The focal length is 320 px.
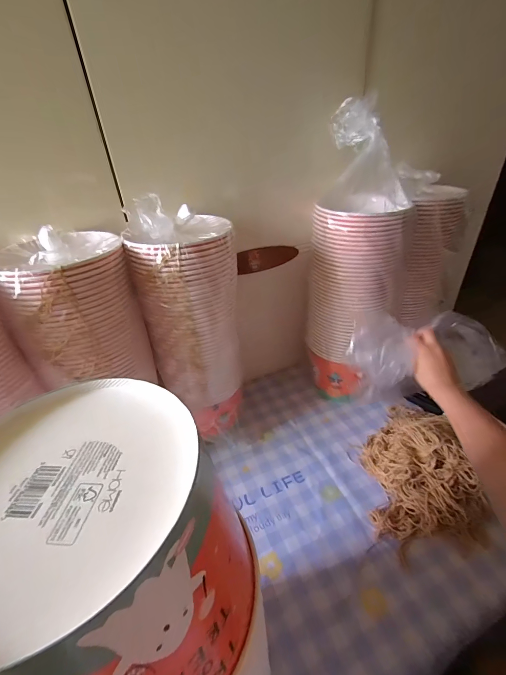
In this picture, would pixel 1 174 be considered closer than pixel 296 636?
No

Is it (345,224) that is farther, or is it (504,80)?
(504,80)

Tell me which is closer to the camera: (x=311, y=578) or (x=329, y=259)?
(x=311, y=578)

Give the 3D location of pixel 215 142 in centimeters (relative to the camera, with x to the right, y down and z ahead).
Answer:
(-9.5, -50.0, 81.6)

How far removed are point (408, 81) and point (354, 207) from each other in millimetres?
756

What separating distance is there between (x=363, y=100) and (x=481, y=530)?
716 millimetres

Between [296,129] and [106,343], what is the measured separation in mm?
655

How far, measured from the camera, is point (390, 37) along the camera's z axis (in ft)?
3.048

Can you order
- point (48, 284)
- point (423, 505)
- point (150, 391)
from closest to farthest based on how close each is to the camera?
point (150, 391), point (48, 284), point (423, 505)

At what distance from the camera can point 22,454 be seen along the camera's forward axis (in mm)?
168

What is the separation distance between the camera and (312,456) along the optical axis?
25.50 inches

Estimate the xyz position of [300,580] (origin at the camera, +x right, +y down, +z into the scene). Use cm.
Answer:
(7.0, 36.1, 47.1)

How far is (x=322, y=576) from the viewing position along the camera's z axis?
0.477m

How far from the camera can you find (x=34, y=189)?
0.784 metres

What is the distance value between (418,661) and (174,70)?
3.828 feet

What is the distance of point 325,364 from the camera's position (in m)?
0.728

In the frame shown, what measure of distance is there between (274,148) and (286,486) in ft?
2.530

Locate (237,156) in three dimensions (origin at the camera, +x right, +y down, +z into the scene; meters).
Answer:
(-0.039, -0.469, 0.821)

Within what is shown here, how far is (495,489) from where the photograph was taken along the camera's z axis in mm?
380

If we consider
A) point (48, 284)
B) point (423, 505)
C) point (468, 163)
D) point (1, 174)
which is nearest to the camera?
point (48, 284)

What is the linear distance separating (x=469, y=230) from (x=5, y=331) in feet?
3.792

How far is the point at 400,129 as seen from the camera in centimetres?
103.5

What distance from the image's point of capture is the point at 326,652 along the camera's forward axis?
410 millimetres
